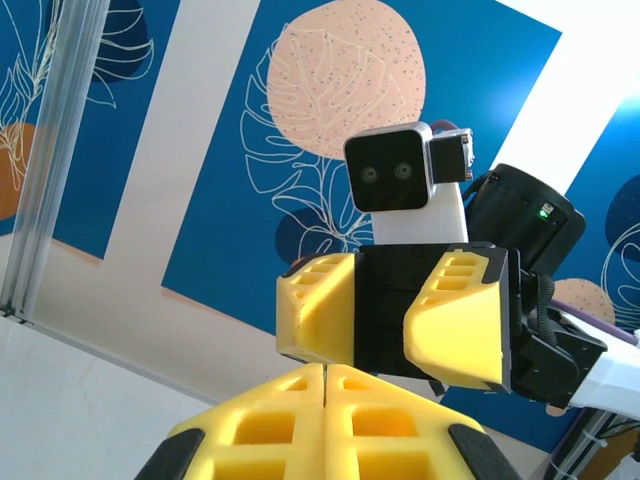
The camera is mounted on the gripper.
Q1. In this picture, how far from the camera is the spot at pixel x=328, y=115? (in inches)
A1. 23.7

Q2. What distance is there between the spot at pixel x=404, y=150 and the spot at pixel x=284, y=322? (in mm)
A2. 105

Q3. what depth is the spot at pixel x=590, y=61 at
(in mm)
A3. 557

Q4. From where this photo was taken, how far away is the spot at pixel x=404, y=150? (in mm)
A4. 197

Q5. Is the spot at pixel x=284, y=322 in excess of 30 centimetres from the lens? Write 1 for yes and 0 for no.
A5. 0

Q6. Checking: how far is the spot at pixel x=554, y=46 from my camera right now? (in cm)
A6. 55.6

